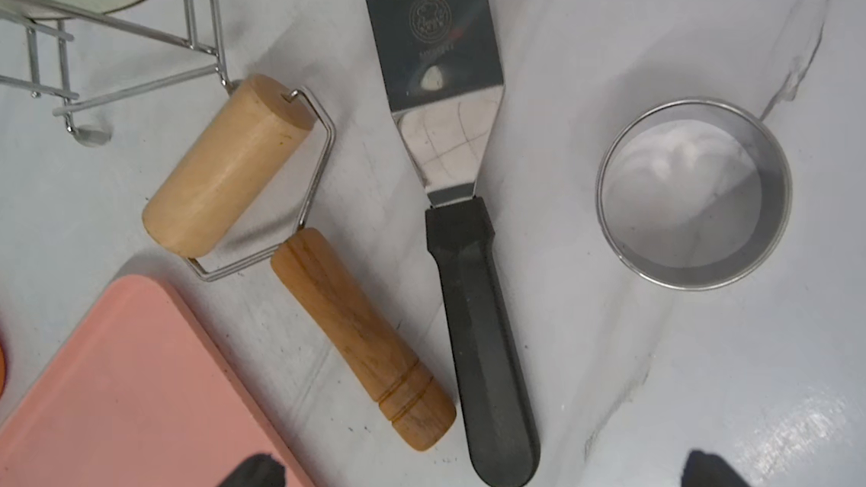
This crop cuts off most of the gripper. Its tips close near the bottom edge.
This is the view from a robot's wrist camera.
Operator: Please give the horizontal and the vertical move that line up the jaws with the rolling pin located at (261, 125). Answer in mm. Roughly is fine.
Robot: left: 111 / up: 4
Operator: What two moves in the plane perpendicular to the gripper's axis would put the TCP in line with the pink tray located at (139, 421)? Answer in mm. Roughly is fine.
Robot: left: 211 / down: 167
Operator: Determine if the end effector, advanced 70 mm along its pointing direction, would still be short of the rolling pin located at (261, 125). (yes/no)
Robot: yes
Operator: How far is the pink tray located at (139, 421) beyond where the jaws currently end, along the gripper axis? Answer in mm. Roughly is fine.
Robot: 155
